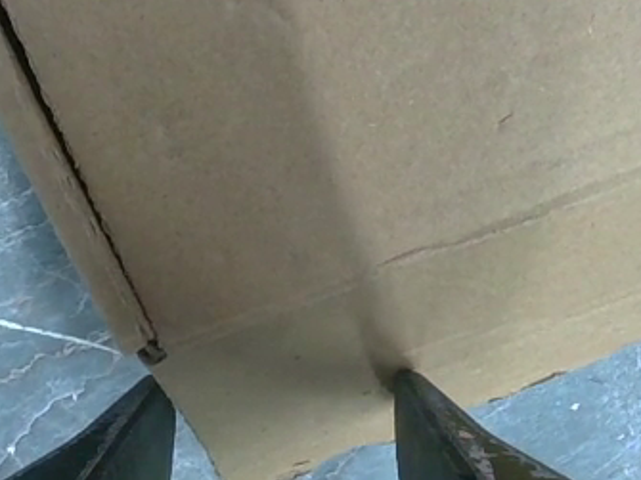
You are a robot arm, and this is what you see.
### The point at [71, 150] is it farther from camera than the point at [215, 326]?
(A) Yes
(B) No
B

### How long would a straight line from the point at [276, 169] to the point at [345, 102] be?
14mm

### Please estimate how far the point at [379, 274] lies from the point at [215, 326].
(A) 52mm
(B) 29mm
B

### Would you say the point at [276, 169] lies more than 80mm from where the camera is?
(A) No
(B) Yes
B

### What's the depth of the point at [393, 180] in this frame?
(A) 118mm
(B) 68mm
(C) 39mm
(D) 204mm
A

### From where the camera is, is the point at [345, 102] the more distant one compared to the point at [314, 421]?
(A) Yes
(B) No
B

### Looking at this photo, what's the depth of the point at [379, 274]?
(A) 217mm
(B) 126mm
B

